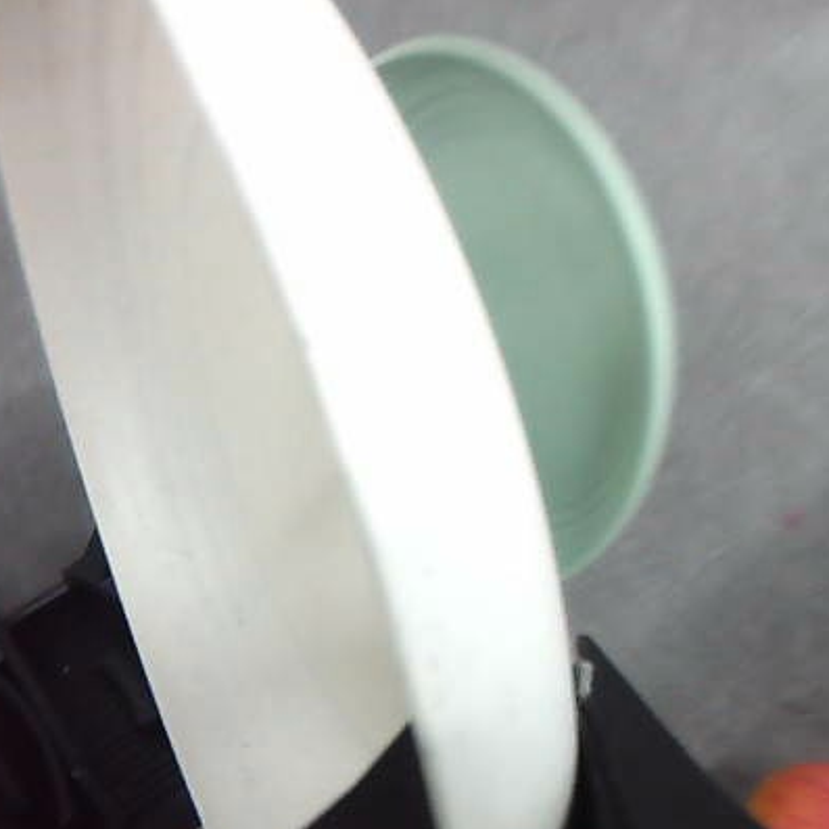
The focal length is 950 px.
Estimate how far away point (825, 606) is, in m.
0.42
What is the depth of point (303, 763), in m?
0.20
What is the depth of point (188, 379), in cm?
20.0
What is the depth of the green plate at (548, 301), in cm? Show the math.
True span ≈ 16.4 cm
Edges: (476, 40), (643, 495)
Span in pixels = √((643 − 476)² + (495 − 40)²) = 485 px
Depth = focal length × true span ÷ span in pixels = 950 × 16.4 ÷ 485 = 32.1 cm
